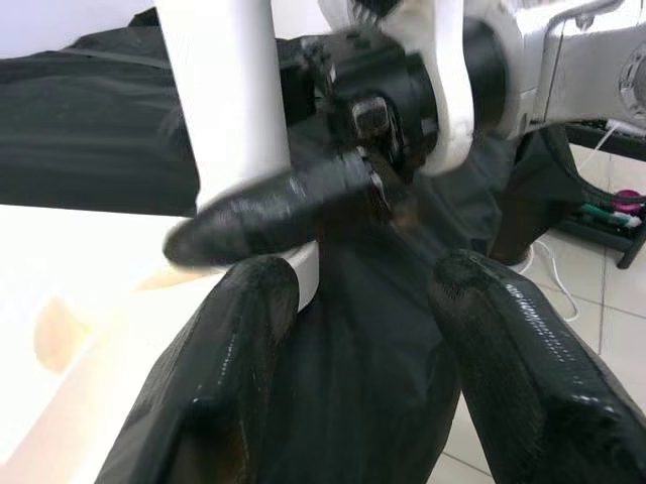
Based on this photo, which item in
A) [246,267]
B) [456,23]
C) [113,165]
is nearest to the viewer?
[246,267]

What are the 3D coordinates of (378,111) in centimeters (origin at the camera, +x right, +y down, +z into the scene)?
(1.7, -4.3, 13.5)

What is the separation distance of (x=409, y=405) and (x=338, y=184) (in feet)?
0.299

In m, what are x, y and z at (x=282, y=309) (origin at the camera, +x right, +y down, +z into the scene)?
(-0.010, 0.015, 0.092)

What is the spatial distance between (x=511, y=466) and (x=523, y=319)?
0.024 metres

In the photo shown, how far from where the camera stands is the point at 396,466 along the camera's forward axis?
5.77 inches

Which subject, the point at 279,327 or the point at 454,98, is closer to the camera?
the point at 279,327

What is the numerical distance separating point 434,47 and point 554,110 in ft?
0.212

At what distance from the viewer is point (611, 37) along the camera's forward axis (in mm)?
144

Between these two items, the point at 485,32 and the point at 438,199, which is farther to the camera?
the point at 438,199

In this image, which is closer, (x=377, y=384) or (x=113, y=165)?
(x=377, y=384)

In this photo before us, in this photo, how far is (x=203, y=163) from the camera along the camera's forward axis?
157 mm

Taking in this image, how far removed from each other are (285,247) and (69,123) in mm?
318

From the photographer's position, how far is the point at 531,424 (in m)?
0.059

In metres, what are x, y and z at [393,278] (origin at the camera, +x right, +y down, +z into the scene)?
(0.035, 0.020, 0.212)

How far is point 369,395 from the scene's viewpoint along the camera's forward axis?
16.0 cm

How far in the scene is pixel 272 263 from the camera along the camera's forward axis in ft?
0.304

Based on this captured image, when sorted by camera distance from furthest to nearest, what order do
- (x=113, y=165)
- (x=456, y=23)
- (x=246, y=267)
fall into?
(x=113, y=165) > (x=456, y=23) > (x=246, y=267)

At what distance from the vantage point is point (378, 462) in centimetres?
14.5

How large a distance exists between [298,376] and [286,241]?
6.4 cm

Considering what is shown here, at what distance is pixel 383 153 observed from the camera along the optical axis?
5.68 inches

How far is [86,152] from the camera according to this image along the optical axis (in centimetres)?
31.1

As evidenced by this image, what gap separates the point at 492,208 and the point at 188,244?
21.0cm
